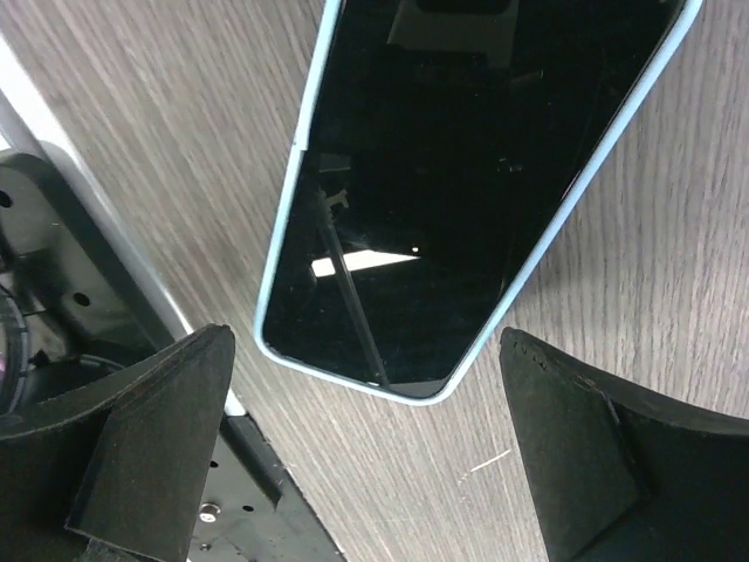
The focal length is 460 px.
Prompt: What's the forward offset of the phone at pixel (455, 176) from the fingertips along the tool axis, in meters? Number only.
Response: 0.023

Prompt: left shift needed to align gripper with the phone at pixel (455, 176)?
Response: no

